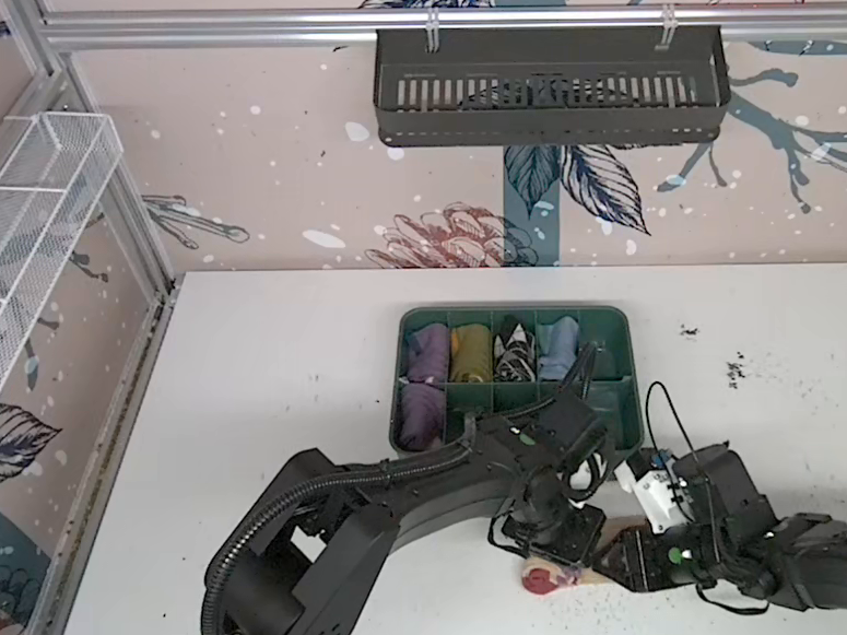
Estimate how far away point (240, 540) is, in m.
0.535
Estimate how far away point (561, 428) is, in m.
0.770
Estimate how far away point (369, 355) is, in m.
1.161
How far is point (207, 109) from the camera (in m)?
1.055
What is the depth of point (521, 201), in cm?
118.0
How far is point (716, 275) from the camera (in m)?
1.222
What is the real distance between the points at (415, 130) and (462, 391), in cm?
33.1
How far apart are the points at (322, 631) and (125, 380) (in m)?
0.804
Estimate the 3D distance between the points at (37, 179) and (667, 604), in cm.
86.1
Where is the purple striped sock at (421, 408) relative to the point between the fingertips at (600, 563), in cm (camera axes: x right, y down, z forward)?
-21.1, -16.9, 8.0
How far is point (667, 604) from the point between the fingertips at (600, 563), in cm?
8.8
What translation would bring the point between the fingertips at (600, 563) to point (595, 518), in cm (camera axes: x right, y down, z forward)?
-1.5, -6.6, -7.0
